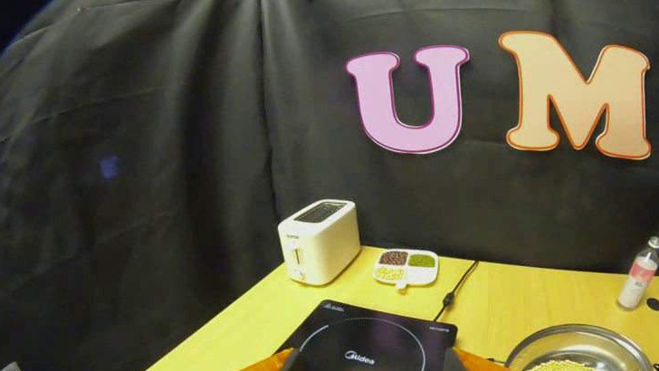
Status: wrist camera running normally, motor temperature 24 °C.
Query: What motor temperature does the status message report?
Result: The reported motor temperature is 24 °C.
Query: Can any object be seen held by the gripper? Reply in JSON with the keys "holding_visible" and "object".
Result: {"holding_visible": false, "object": null}
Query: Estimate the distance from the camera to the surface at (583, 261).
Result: about 48 centimeters
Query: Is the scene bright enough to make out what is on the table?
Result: Yes, it's well lit
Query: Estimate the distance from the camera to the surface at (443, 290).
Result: about 55 centimeters
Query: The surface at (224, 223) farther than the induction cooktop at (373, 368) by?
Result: about 51 centimeters
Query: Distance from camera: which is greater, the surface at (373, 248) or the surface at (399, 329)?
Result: the surface at (373, 248)
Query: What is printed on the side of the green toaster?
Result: The toaster is white, not green
